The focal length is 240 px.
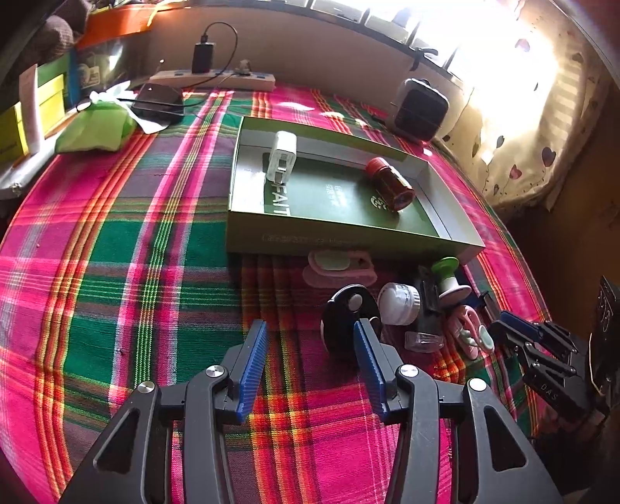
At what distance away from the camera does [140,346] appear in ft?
0.326

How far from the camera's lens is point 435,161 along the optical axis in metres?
0.414

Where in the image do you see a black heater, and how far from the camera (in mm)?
(421, 109), 370 mm

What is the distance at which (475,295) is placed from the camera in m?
0.185

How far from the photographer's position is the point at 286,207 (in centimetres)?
18.6

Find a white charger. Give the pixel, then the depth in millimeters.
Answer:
(281, 160), 182 millimeters

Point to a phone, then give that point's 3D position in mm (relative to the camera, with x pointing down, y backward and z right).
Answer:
[157,101], at (-214, -212, -201)

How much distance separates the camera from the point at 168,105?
8.44 inches

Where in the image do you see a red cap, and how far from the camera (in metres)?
(376, 166), 0.232 metres

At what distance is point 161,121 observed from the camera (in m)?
0.211

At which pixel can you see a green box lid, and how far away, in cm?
(340, 243), 15.5 cm

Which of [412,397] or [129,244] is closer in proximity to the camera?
[412,397]

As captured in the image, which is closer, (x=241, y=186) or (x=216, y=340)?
(x=216, y=340)

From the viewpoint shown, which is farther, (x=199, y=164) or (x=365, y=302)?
(x=199, y=164)

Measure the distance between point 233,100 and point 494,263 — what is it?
462 millimetres

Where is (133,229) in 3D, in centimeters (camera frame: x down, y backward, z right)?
(-2.4, -13.6, -12.5)

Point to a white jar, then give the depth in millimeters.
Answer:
(398,306), 137 millimeters

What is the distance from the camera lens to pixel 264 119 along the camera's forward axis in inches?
8.11

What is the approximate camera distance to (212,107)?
274 mm

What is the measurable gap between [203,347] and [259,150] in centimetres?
19.8

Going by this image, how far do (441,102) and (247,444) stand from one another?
57.6 centimetres

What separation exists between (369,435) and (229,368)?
0.091 m

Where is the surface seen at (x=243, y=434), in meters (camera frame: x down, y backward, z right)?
(0.084, -0.093, -0.032)
